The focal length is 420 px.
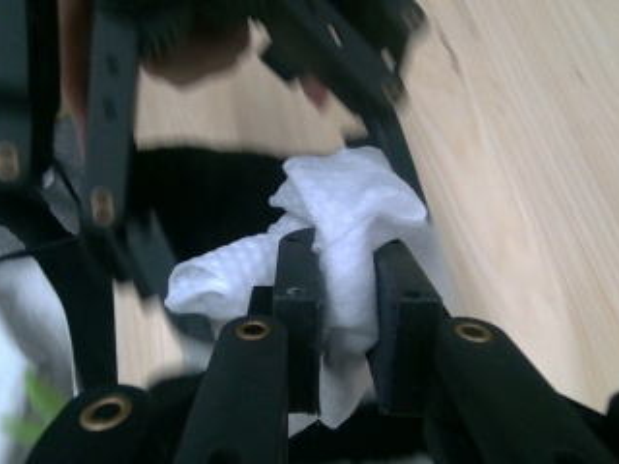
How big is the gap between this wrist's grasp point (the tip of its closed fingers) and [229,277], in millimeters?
31

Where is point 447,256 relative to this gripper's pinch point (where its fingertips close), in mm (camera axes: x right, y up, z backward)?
(80, -8, -148)

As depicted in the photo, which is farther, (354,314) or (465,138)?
(465,138)

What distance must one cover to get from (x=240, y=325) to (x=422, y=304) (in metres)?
0.030

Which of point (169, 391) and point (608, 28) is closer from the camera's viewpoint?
point (169, 391)

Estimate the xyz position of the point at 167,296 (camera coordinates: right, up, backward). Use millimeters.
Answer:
(-34, -16, -100)

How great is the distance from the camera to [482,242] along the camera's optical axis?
10.35 inches

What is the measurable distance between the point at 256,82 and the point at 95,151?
0.759 feet

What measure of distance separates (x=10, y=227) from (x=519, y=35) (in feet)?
1.802

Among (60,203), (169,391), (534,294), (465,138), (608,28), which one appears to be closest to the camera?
(169,391)

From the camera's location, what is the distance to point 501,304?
0.249 meters

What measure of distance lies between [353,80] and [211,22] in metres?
0.050

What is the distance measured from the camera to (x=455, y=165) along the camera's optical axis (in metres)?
0.283

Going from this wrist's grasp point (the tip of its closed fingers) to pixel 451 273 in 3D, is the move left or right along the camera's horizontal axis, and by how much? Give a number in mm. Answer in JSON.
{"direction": "right", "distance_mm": 81}

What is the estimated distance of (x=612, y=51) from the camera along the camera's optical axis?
0.313 metres

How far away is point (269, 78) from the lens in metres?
0.314

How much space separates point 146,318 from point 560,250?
0.837ft

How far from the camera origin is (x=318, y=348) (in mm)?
74

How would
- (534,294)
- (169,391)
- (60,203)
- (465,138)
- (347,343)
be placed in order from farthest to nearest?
(60,203), (465,138), (534,294), (347,343), (169,391)

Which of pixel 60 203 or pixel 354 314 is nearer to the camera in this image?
pixel 354 314

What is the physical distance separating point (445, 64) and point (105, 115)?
0.912 feet

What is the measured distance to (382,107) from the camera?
0.412ft

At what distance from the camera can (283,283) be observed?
0.247 ft

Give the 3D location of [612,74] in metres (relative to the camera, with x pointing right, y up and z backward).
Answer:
(0.216, 0.113, -0.305)

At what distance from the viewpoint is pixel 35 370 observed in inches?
11.10

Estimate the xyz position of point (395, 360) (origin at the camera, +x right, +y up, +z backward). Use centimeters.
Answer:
(1.5, -2.2, -7.3)

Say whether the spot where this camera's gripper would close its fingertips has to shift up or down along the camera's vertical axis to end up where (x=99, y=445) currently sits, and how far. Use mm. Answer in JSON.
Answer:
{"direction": "down", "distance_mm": 19}
